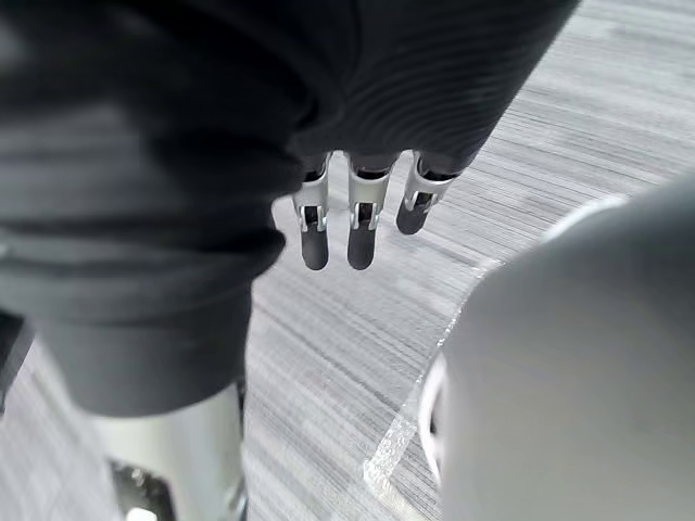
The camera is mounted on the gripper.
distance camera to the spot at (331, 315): 577 millimeters
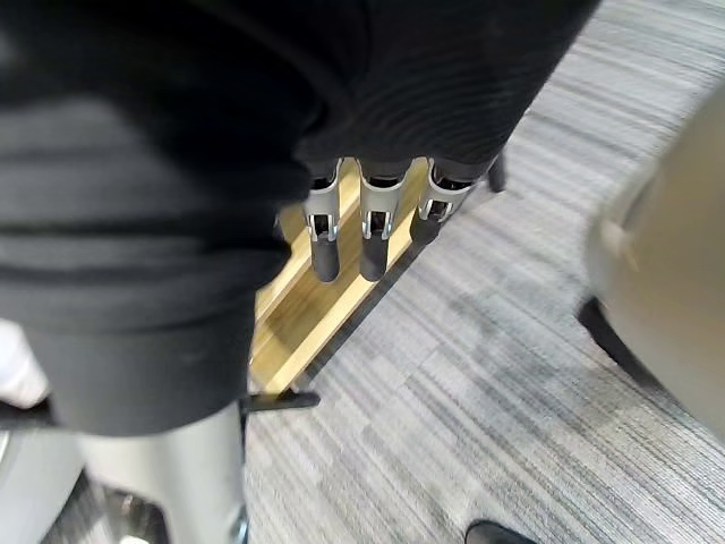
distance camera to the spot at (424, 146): 80 millimeters
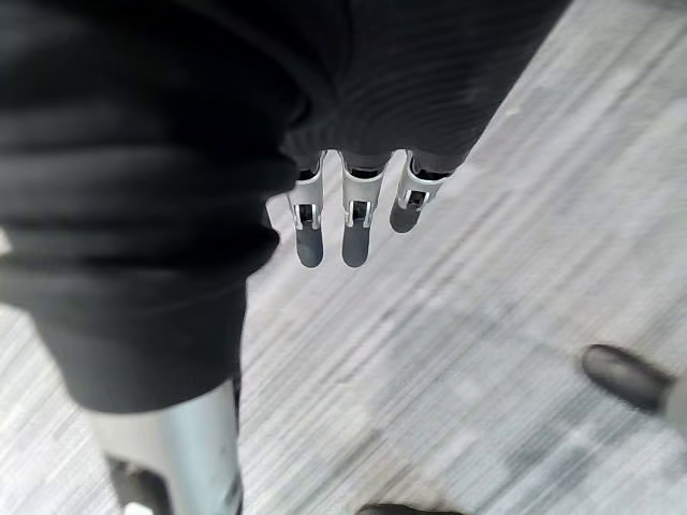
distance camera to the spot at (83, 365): 47 millimeters
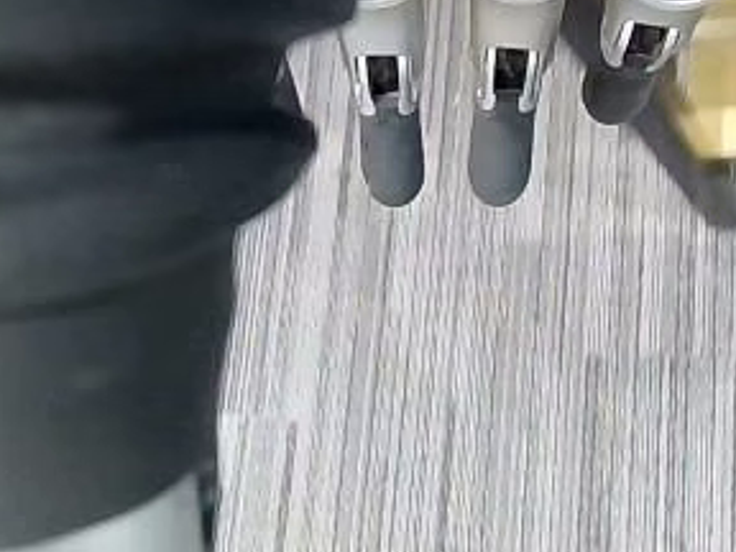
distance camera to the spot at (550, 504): 593 millimeters
